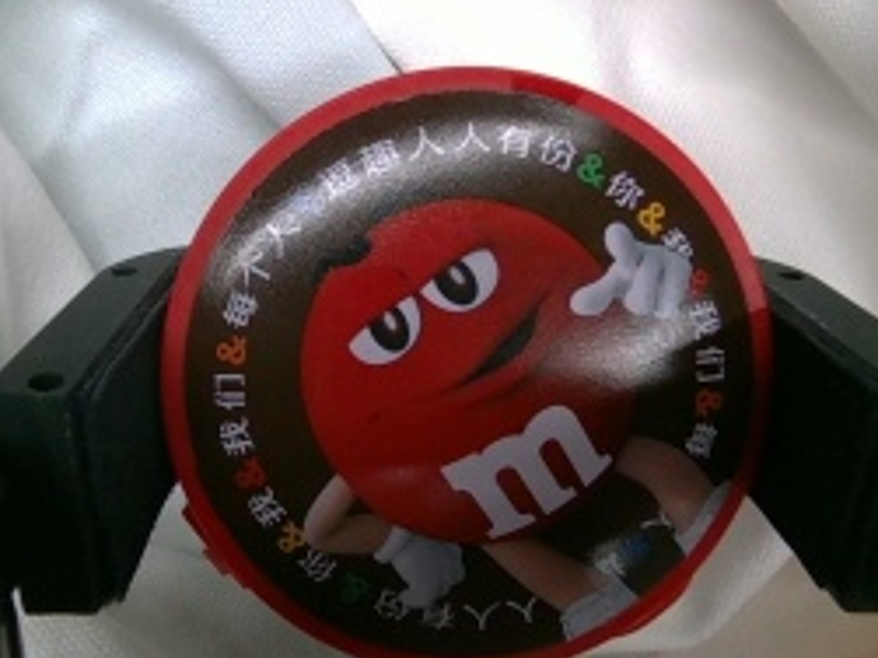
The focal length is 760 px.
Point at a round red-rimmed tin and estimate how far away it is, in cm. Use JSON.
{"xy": [466, 344], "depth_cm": 7.8}
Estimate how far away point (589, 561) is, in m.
0.081
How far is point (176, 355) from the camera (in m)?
0.078
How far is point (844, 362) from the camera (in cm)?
7.7
